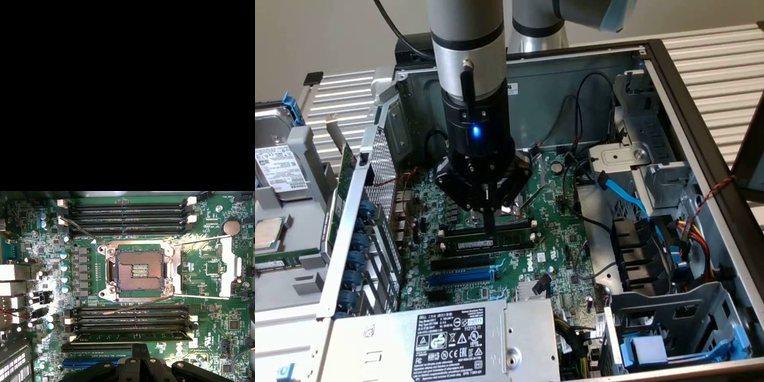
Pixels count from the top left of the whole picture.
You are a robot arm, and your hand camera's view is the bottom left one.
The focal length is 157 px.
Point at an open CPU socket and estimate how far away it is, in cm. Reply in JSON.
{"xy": [139, 270], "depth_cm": 19.6}
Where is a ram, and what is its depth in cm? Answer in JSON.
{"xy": [100, 337], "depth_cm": 18.4}
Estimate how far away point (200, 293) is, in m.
0.20
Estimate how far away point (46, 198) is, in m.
0.19
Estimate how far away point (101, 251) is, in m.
0.20
